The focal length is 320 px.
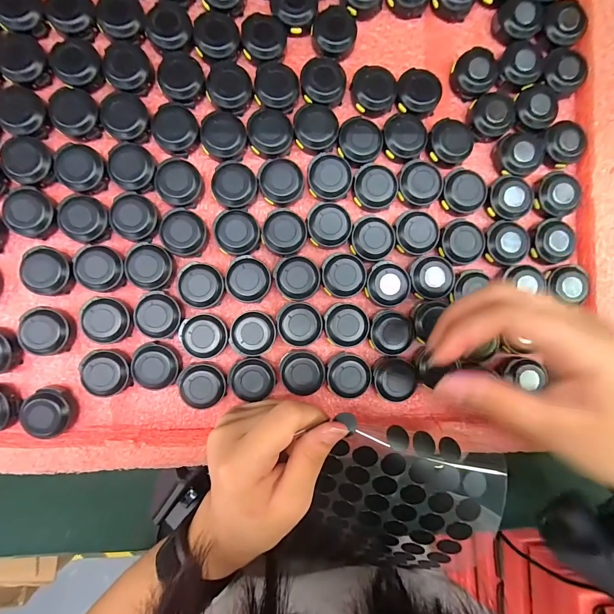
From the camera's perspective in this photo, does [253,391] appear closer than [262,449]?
No

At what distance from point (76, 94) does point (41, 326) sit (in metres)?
0.148

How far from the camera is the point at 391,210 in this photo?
22.5 cm

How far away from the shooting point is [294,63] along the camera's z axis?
8.76 inches

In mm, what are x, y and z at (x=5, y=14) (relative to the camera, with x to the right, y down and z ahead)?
(-187, -182, 201)

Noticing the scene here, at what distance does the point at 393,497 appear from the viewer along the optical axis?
18.4 centimetres

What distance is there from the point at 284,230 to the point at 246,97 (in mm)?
90

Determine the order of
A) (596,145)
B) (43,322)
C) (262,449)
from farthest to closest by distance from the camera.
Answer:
(596,145) > (43,322) > (262,449)

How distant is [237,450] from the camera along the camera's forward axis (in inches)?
6.24

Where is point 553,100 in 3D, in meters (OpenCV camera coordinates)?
(0.168, -0.141, 0.220)

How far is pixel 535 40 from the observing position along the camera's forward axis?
0.747 ft

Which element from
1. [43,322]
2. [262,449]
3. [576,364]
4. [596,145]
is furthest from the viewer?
[596,145]

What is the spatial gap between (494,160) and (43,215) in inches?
11.79

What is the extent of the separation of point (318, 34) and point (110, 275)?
20.7cm

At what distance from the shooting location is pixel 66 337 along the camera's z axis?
0.203 m

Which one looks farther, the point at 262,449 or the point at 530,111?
the point at 530,111

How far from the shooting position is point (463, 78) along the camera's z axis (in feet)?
0.719

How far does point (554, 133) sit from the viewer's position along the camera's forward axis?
219 mm

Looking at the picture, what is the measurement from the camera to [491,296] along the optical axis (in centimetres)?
14.6

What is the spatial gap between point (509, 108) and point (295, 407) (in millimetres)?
235

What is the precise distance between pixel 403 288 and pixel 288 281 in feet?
0.253

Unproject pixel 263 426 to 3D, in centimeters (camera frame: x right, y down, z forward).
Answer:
(-2.1, 5.9, 16.1)
